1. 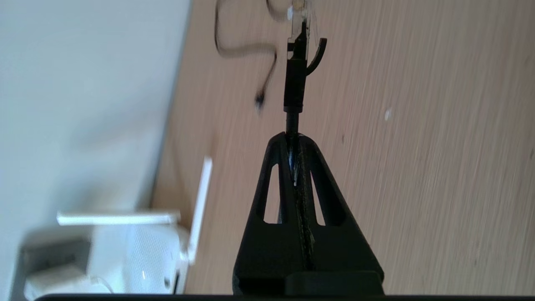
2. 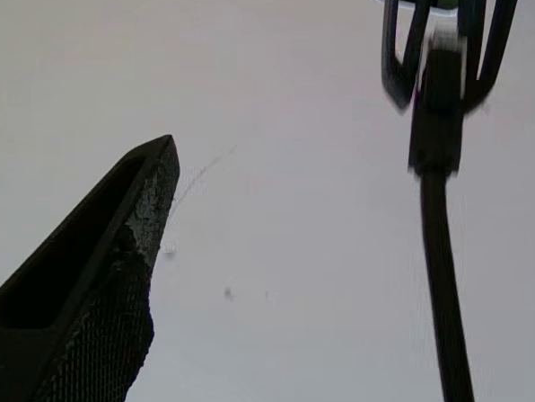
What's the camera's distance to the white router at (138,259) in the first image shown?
20.3 in
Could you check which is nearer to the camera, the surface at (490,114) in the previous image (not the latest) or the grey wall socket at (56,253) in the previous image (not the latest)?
the surface at (490,114) in the previous image (not the latest)
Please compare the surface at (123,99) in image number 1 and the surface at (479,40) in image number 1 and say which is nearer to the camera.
the surface at (479,40) in image number 1
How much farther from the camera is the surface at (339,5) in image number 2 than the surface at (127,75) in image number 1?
2.7 in
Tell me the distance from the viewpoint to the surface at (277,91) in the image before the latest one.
18.6 in
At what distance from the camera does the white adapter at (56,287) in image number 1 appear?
14.9 in
